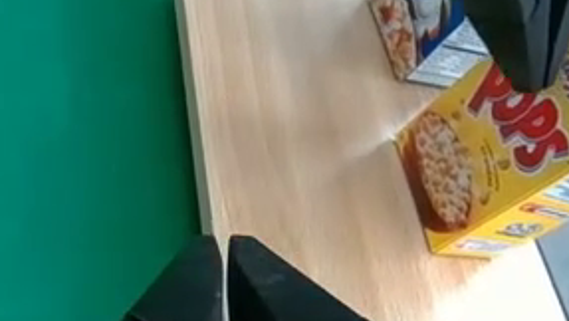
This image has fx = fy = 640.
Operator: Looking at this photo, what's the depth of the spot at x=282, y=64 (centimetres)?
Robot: 36.8 cm.
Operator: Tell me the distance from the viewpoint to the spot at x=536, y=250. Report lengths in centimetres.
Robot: 37.9 cm.
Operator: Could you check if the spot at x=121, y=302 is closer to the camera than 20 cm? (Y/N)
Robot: N.
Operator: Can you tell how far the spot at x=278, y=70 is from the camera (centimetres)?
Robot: 36.4 cm.
